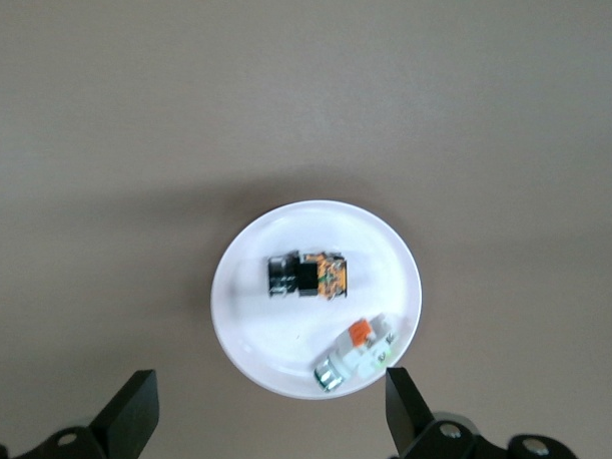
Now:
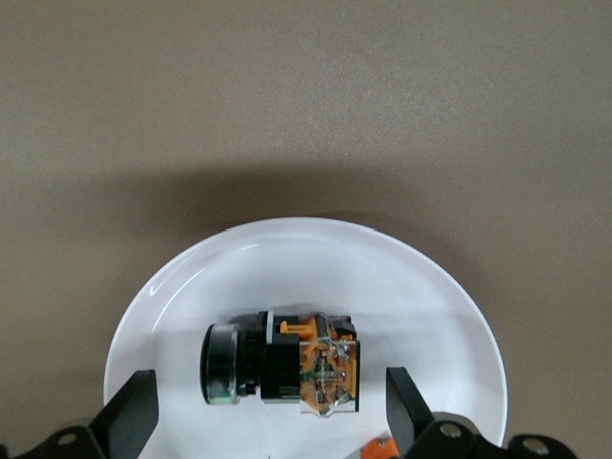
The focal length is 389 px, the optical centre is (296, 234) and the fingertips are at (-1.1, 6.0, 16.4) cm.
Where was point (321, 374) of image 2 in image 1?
[328, 278]
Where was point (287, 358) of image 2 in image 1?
[311, 270]
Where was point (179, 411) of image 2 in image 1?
[249, 311]
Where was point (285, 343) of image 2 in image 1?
[309, 263]
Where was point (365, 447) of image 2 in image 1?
[351, 326]
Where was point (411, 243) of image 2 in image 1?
[372, 212]
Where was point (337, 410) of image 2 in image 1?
[336, 296]
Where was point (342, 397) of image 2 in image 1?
[338, 289]
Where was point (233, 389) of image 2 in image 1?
[284, 289]
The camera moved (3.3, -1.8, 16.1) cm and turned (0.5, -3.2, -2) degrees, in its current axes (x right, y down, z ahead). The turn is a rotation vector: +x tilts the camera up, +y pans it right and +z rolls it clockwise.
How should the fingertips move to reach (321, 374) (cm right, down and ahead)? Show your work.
In image 1: (328, 278)
Lens distortion: small
Corrected for the turn = (328, 278) rotated by (-0.5, 3.2, 2) degrees = (348, 283)
Parallax in y = 283 - 374 = -91 px
Pixels from centre = 283 - 234 = 49 px
Depth = (focal length · move down - pixels from centre · move ahead) / parallax = (389 · (-1.8) - 49 · 16.1) / (-91) = (-700.2 - 788.9) / (-91) = -1489.1 / (-91) = 16.4 cm
Right of the camera = (x - centre x) · depth / focal length = (321 - 296) · 16.4 / 389 = 1.1 cm
Down from the camera = (y - centre y) · depth / focal length = (374 - 234) · 16.4 / 389 = 5.9 cm
From the fingertips = (right, down, depth) - fingertips = (1.1, 5.9, 16.4) - (-1.1, 6.0, 16.4) = (2.2, -0.1, 0.0) cm
If I closed now, would that point be between the fingertips? maybe
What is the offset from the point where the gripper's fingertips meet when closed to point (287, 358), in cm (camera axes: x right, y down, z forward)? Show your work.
In image 1: (311, 270)
Lens distortion: small
Corrected for the turn = (311, 270) rotated by (-0.5, 3.2, 2) degrees = (332, 274)
Parallax in y = 274 - 358 = -84 px
Pixels from centre = 274 - 234 = 40 px
Depth = (focal length · move down - pixels from centre · move ahead) / parallax = (389 · (-1.8) - 40 · 16.1) / (-84) = (-700.2 - 644) / (-84) = -1344.2 / (-84) = 16.0 cm
Right of the camera = (x - centre x) · depth / focal length = (287 - 296) · 16.0 / 389 = -0.4 cm
Down from the camera = (y - centre y) · depth / focal length = (358 - 234) · 16.0 / 389 = 5.1 cm
From the fingertips = (right, down, depth) - fingertips = (-0.4, 5.1, 16.0) - (-1.1, 6.0, 16.4) = (0.7, -0.9, -0.4) cm
If I closed now, would that point be between the fingertips? yes
